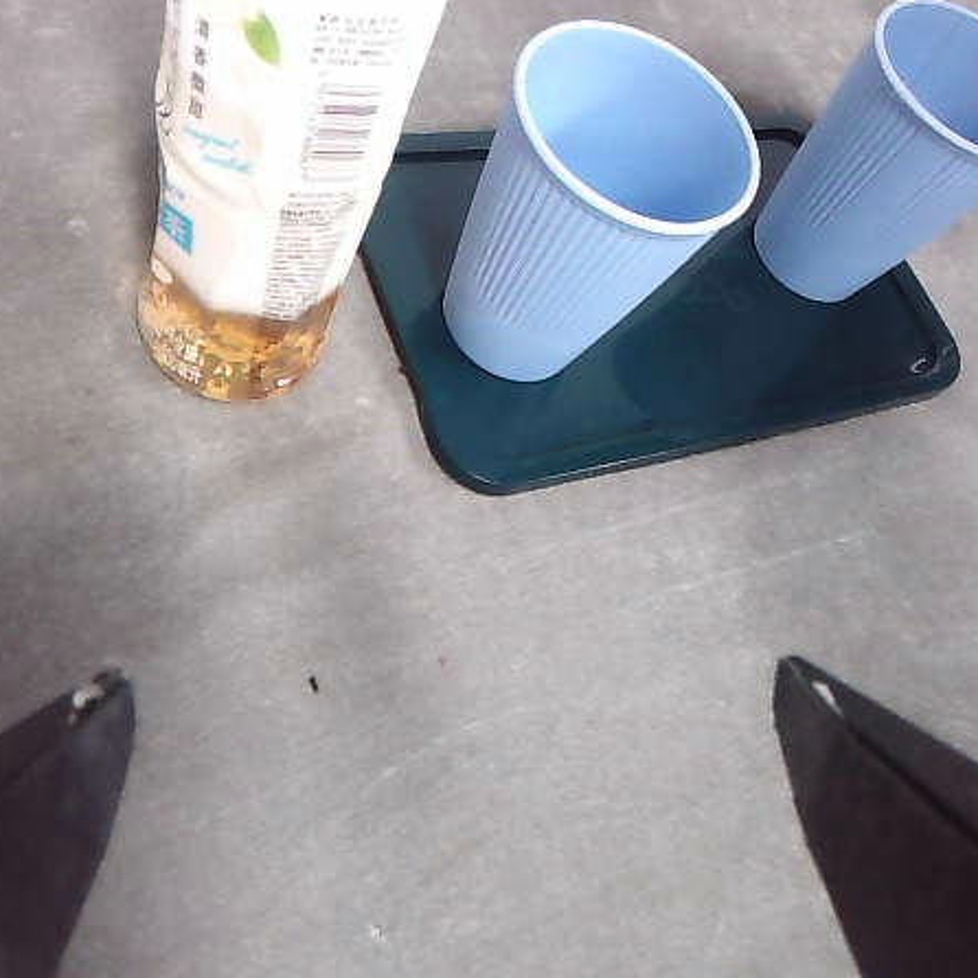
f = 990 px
**Question:** so is the cup at x=623, y=154 left of the tool tip or what
Write 1 for yes and 0 for no.
**Answer:** 0

**Question:** So how far away from us is the bottle at x=297, y=25 in this picture? Answer in a sentence.
**Answer:** I'd say 21.6 cm.

**Question:** to point at the bottle at x=297, y=25 how must the gripper move in left right and up down
Answer in a sentence.
**Answer:** Shift 3.6 cm to the left and 8.2 cm up.

**Question:** Quick check: fingertips to the cup at x=623, y=154, along the approach axis, how far? Tell me briefly.
**Answer:** Roughly 26.6 cm ahead of the tips.

